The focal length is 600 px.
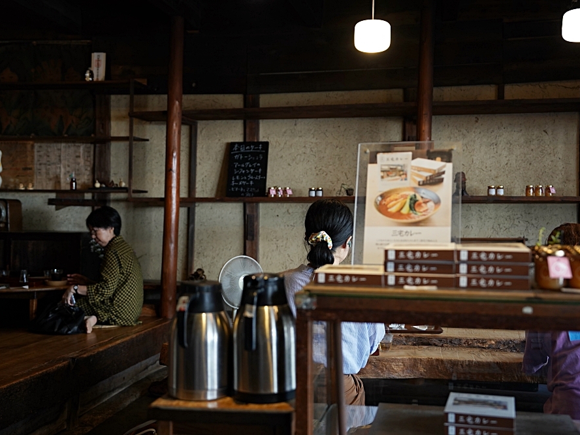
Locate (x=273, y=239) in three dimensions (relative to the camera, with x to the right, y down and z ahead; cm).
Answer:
(-16, 20, 555)

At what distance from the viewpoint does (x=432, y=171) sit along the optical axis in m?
1.52

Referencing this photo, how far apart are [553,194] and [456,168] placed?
3.72 m

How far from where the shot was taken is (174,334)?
1.51 metres

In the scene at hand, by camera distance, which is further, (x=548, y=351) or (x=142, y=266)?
(x=142, y=266)

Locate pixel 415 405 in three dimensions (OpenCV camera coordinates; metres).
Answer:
(0.35, 0.53, 1.67)

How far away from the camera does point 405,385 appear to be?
5.87 feet

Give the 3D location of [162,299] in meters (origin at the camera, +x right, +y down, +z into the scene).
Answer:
(-1.13, 0.72, 5.27)

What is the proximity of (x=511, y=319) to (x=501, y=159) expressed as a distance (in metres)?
4.15

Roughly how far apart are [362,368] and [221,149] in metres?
3.88

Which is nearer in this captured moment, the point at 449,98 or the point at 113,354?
the point at 113,354

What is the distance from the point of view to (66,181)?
233 inches

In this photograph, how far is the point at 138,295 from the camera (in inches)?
198

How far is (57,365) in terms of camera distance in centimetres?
379

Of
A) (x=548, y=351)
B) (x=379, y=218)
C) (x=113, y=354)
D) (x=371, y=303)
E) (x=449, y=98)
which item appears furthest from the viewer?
(x=449, y=98)

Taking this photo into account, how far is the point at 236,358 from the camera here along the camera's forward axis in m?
1.50

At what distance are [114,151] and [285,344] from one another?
15.8 feet

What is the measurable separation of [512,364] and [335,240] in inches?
31.6

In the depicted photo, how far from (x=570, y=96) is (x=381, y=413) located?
4.21 m

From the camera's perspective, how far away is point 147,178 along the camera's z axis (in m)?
5.81

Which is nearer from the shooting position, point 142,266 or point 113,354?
point 113,354

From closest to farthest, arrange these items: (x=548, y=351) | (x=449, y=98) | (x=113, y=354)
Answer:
(x=548, y=351) < (x=113, y=354) < (x=449, y=98)

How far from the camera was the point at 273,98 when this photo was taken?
5559 millimetres
